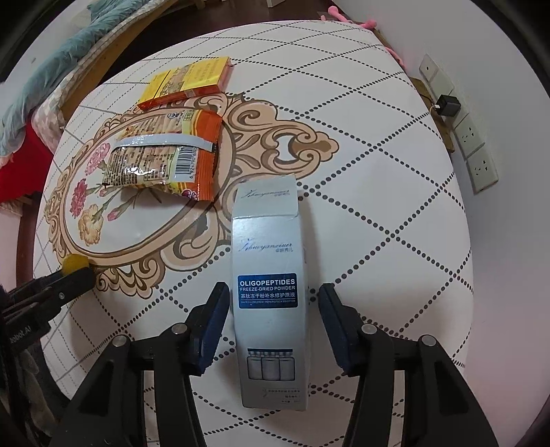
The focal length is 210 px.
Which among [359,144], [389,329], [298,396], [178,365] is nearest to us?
[178,365]

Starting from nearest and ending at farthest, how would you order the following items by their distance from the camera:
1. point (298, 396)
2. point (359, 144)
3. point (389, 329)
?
point (298, 396) → point (389, 329) → point (359, 144)

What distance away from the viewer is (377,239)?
12.6 centimetres

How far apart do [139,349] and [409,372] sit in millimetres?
109

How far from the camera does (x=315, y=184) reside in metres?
0.14

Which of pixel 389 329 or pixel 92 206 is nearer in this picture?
pixel 389 329

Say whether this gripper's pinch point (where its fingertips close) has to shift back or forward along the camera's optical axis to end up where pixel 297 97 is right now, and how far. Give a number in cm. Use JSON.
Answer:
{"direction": "forward", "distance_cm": 2.5}

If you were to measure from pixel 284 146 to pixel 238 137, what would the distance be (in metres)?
0.04

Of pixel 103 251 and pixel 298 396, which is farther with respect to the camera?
pixel 103 251

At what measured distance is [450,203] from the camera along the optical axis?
0.405ft

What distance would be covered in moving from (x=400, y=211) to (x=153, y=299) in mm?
187

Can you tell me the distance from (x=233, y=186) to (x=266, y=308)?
86mm

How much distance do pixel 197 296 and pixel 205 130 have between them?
0.392 feet

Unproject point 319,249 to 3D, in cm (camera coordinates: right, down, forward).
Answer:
(2.8, 0.9, 13.0)

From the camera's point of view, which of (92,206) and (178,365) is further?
(92,206)

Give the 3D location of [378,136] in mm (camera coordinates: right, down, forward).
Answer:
(82, -77, 140)

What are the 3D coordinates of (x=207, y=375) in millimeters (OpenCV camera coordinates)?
(-46, 99, 120)

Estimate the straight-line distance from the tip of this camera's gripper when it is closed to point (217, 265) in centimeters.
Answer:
4.1

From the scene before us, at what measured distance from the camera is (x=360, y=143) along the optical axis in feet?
0.46

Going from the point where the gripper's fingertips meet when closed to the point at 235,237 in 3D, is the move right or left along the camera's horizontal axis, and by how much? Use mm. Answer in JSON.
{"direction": "left", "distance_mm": 21}

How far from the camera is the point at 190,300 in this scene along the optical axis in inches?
5.20

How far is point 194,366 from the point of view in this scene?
0.07 meters

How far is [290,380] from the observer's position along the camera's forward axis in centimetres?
9.1

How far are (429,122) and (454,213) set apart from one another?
8.9cm

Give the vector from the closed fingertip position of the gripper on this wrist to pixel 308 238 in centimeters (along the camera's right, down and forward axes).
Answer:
(2.0, -3.4, 0.3)

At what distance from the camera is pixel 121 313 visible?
13.5 centimetres

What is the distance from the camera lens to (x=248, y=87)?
162mm
